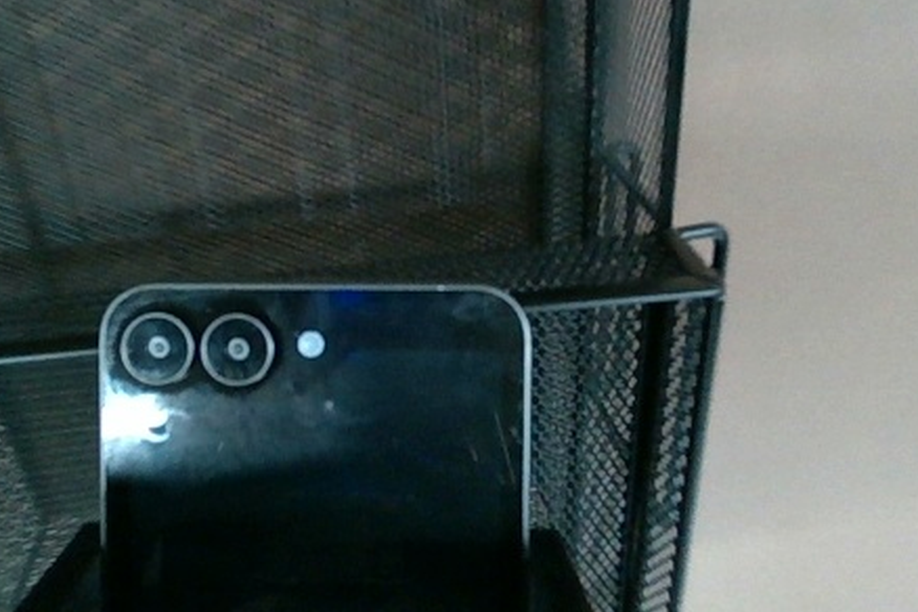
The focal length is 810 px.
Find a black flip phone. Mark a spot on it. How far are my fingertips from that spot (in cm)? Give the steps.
Where the fingertips would meet: pixel (326, 558), depth ≈ 16.4 cm
Black flip phone: pixel (315, 514), depth ≈ 14.6 cm
Forward = object depth - fingertip depth = 14.6 - 16.4 = -1.8 cm
Right of the fingertips ≈ -0.1 cm
Down from the fingertips ≈ -1.4 cm
Total distance = √(forward² + right² + down²) = √((-1.8)² + (-0.1)² + (-1.4)²) = 2.3 cm
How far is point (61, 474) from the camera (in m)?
0.369
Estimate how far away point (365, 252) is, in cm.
32.7
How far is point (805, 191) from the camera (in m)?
0.331
